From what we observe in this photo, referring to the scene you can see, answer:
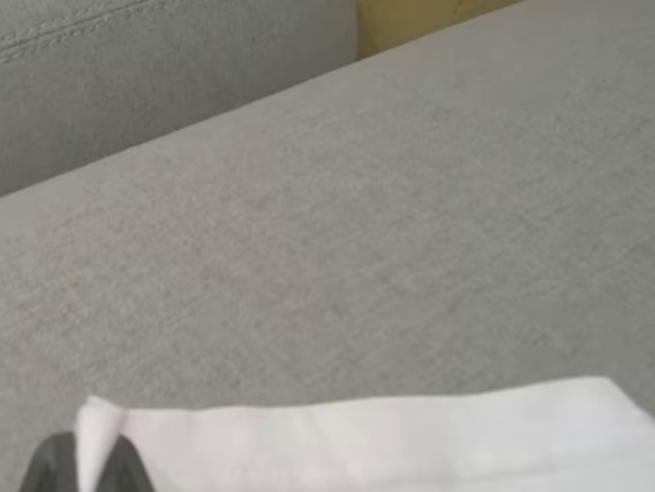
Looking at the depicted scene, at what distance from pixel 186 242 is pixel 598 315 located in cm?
10.5

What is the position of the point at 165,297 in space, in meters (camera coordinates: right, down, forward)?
(-0.040, 0.012, 0.190)

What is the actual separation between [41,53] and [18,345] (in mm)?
213

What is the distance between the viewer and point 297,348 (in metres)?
0.183

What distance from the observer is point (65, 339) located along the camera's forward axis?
17.3 centimetres

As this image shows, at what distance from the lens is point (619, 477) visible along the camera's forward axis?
0.537ft

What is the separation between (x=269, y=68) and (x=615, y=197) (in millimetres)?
243

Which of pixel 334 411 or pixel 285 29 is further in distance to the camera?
pixel 285 29

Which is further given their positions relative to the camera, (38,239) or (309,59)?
(309,59)

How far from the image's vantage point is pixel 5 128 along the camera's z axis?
1.080 feet

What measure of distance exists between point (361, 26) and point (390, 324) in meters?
0.406

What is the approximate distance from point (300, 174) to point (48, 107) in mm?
164

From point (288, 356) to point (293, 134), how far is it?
0.104 metres

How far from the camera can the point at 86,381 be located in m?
0.164

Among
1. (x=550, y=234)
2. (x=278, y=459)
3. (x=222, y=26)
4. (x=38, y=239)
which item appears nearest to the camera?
(x=278, y=459)

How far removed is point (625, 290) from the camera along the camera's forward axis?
21.9 centimetres

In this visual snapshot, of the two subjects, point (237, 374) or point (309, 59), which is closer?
point (237, 374)

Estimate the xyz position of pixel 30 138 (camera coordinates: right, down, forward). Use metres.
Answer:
(-0.136, -0.054, 0.338)

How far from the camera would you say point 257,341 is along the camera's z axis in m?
0.183

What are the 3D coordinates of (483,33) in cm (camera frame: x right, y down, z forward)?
(5.7, -8.1, 34.2)

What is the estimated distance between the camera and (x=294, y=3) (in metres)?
0.454

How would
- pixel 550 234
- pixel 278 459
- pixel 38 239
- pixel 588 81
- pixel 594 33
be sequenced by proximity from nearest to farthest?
pixel 278 459
pixel 38 239
pixel 550 234
pixel 588 81
pixel 594 33

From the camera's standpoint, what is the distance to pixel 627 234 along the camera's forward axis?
9.32 inches
